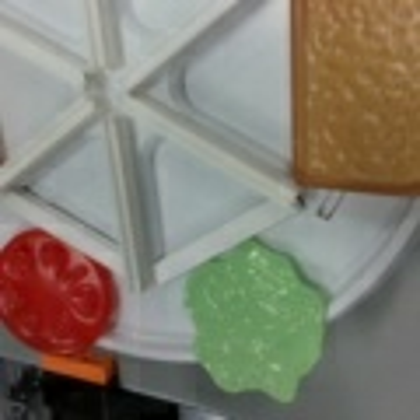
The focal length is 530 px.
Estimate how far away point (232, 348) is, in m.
0.250
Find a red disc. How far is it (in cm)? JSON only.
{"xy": [57, 299], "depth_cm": 27.6}
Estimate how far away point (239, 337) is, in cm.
24.7
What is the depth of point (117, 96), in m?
0.220
